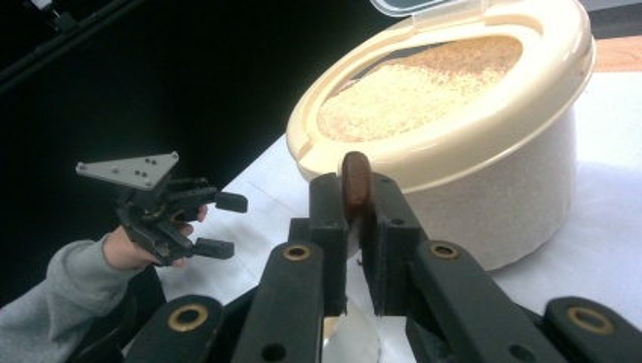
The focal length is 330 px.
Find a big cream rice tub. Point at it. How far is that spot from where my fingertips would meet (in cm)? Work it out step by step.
Where the fingertips would meet: at (346, 200), depth ~ 11.2 cm
Big cream rice tub: at (447, 99), depth ~ 22.0 cm
Forward = object depth - fingertip depth = 22.0 - 11.2 = 10.8 cm
Right of the fingertips ~ 7.6 cm
Down from the fingertips ~ -6.1 cm
Distance = sqrt(forward**2 + right**2 + down**2) = sqrt(10.8**2 + 7.6**2 + (-6.1)**2) = 14.5 cm
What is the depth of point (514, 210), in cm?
19.5
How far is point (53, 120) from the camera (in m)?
0.962
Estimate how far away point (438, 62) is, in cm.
25.5
